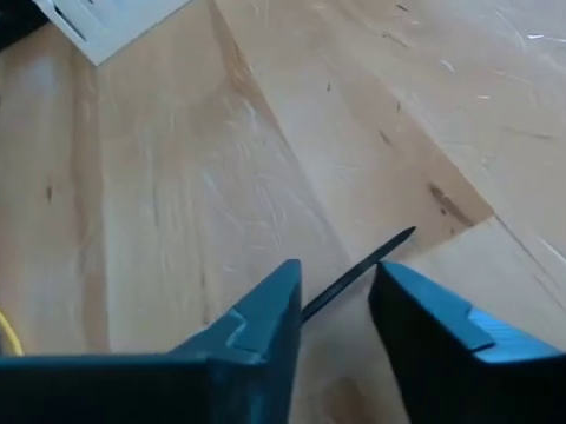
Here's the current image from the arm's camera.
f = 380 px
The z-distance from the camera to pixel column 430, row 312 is 2.7 in.
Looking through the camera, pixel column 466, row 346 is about 2.3 in away.
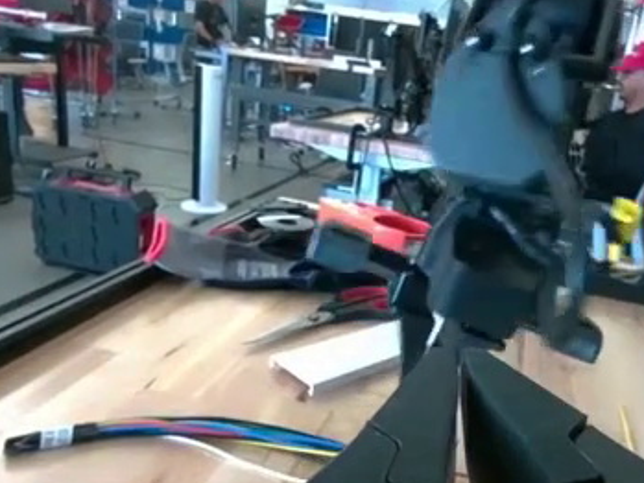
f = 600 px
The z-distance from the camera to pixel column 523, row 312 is 11.1 in.
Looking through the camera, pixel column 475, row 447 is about 3.4 in away.
